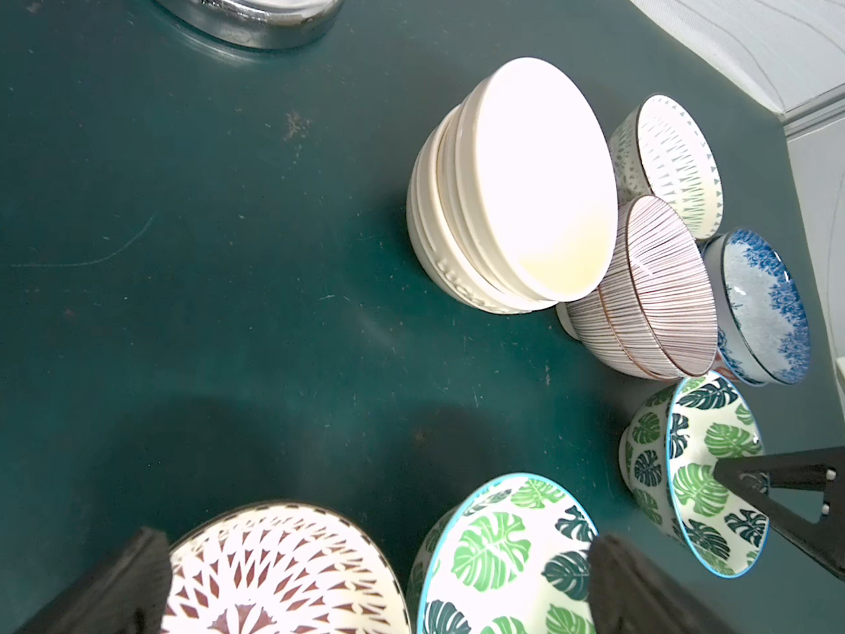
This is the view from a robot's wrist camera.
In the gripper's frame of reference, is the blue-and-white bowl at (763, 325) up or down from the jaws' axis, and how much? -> Move the gripper 8.6 centimeters down.
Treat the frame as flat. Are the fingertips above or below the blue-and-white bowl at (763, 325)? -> In the frame, the fingertips are below the blue-and-white bowl at (763, 325).
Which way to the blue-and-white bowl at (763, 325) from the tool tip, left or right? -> Pretty sure it's right.
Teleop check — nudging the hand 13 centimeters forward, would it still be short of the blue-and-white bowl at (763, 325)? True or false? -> true
